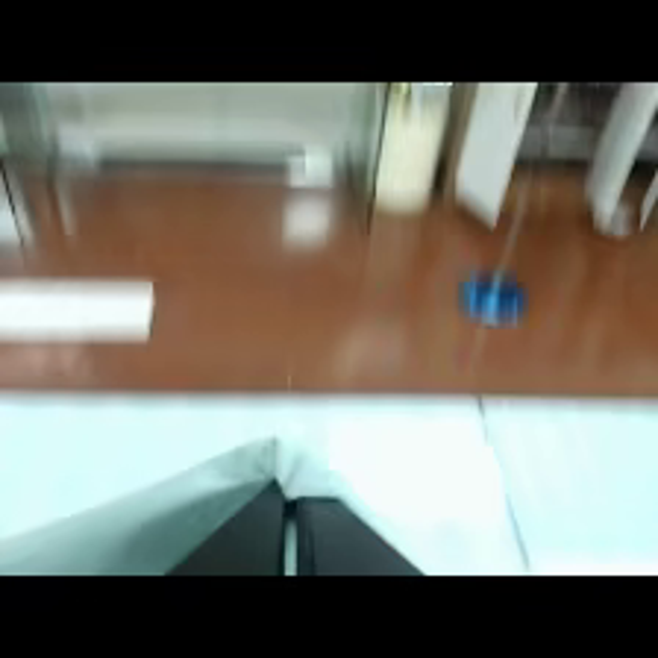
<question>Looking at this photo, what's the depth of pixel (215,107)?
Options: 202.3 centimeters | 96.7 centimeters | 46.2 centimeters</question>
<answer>96.7 centimeters</answer>
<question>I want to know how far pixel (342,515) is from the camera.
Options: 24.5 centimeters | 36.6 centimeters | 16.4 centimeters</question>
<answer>16.4 centimeters</answer>
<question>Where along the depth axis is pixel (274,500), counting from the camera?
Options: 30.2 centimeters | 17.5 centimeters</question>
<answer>17.5 centimeters</answer>
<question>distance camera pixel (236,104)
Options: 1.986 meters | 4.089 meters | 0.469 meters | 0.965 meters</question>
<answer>0.965 meters</answer>
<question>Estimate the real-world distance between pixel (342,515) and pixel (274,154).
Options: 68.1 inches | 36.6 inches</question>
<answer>36.6 inches</answer>
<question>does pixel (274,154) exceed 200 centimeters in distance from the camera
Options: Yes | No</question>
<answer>No</answer>
